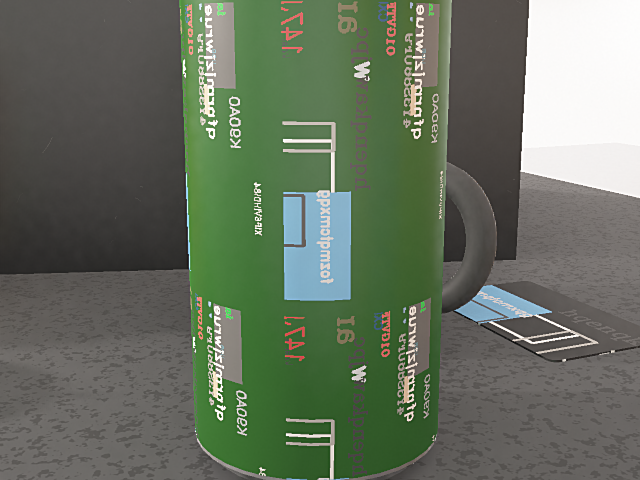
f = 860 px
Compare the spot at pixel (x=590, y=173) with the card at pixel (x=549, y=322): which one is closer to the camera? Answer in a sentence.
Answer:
The card at pixel (x=549, y=322) is nearer.
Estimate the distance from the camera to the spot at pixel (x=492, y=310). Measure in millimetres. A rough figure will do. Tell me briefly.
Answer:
Looks like 347 millimeters.
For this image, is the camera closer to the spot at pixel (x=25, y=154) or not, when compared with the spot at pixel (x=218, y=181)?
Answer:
No.
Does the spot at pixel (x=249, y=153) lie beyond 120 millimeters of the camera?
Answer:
Yes.
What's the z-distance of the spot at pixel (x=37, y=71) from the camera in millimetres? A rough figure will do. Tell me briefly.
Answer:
Roughly 385 millimeters.
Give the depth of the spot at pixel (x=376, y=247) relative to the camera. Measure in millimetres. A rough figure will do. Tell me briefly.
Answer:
Roughly 195 millimeters from the viewpoint.
